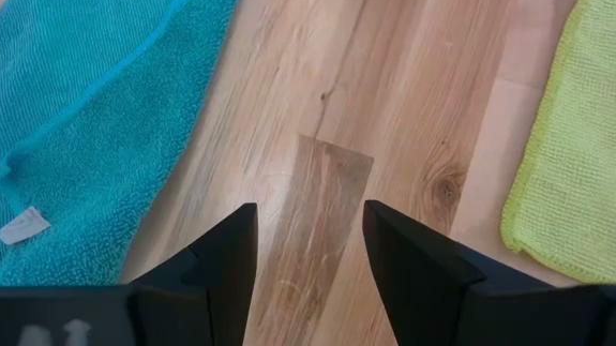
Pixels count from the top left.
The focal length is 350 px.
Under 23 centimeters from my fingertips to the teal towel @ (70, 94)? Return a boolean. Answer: true
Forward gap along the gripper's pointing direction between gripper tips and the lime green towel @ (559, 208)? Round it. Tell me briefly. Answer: Something like 4 centimeters.
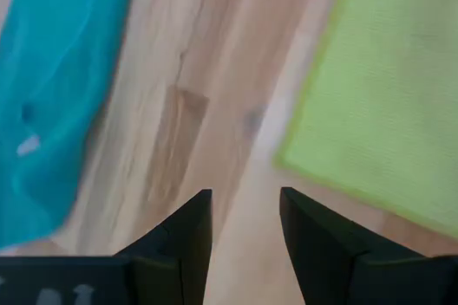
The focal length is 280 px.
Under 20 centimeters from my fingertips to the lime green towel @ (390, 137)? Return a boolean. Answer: true
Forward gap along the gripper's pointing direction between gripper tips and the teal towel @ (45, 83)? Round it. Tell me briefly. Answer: Something like 18 centimeters.
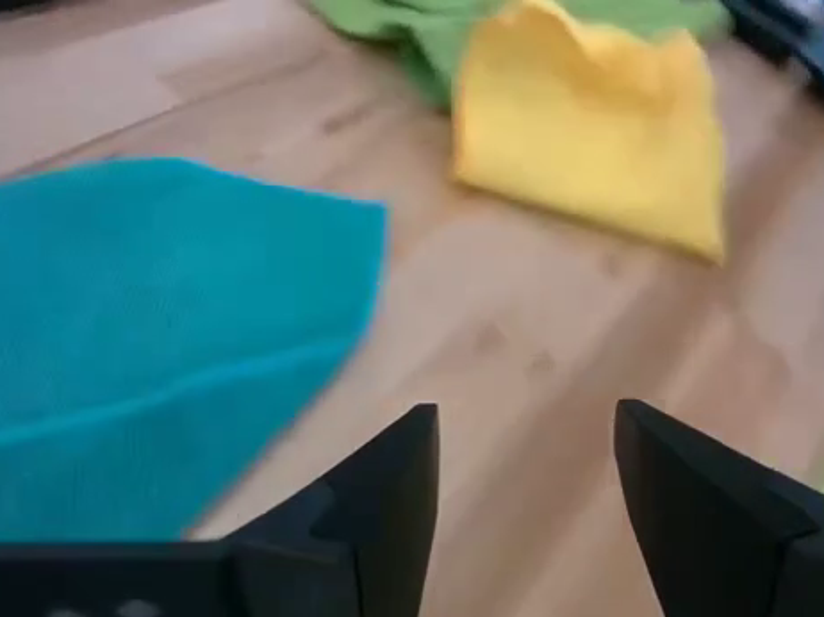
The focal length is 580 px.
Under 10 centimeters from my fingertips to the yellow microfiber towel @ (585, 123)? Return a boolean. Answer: false
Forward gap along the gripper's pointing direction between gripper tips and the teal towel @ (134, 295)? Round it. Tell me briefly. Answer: Something like 11 centimeters.
